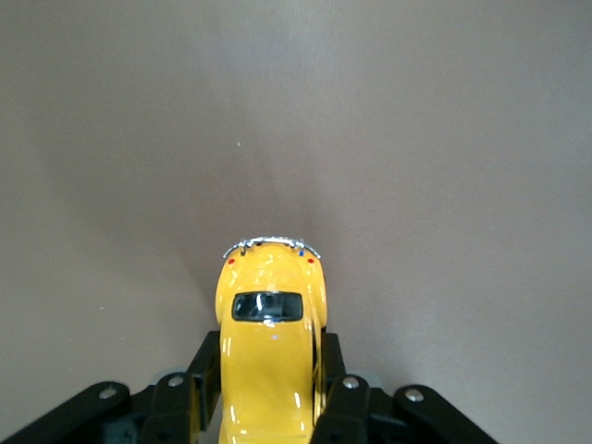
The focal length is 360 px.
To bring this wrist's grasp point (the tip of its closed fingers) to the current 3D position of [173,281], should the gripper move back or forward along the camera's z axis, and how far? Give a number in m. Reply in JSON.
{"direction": "forward", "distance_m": 0.033}

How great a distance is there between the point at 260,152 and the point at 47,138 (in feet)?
0.382

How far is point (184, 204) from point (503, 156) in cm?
16.9

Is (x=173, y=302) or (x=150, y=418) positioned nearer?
(x=150, y=418)

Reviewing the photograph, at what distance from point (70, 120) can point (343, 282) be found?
0.560ft

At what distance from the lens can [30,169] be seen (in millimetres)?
194

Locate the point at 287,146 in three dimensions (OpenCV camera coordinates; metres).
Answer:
(-0.006, -0.040, 0.188)

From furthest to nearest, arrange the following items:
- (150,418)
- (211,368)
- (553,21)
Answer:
(553,21) → (211,368) → (150,418)

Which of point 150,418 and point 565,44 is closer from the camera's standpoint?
point 150,418

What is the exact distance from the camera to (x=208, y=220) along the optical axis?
0.632 ft

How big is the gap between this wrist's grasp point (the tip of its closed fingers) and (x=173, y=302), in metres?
0.069

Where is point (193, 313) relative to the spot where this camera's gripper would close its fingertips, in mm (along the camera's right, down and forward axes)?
(-47, -10, 34)

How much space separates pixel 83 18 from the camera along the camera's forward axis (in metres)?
0.186

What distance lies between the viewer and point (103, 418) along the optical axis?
0.326ft

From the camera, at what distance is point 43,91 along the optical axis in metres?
0.190

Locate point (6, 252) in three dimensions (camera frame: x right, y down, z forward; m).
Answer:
(-0.164, 0.017, 0.199)

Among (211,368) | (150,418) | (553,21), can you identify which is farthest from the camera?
(553,21)

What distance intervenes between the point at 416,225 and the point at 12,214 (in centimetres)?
22.1

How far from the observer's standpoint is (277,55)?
0.603ft

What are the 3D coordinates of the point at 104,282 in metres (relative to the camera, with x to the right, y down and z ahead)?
(-0.108, 0.033, 0.198)

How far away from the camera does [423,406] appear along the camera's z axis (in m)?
0.102

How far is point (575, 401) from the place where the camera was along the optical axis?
0.193m

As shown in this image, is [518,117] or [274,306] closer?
[274,306]

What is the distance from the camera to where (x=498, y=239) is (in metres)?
0.187

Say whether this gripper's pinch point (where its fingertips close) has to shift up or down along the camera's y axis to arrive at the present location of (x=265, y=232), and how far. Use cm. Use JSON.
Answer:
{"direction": "up", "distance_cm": 5.5}

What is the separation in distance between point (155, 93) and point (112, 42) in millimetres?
35

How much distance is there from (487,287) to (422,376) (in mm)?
60
